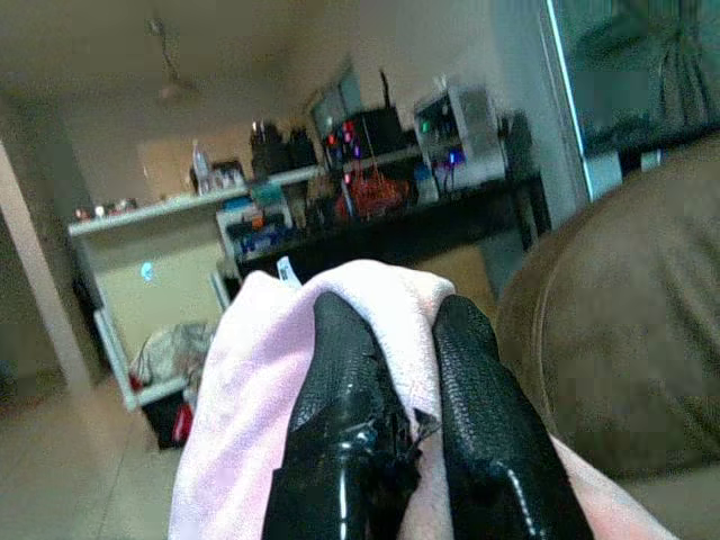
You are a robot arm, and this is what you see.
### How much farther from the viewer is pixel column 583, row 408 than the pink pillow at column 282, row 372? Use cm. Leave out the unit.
37.8

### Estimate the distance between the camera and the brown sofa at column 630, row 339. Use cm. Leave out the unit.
49.6

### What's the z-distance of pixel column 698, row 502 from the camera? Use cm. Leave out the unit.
41.4

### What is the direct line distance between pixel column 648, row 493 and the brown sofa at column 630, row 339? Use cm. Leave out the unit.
15.0

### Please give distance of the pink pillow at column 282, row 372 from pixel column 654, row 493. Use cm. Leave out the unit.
47.6

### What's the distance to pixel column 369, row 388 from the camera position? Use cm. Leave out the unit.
6.3

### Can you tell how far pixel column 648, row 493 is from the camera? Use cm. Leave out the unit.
44.1

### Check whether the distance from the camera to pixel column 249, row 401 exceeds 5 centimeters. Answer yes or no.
Yes

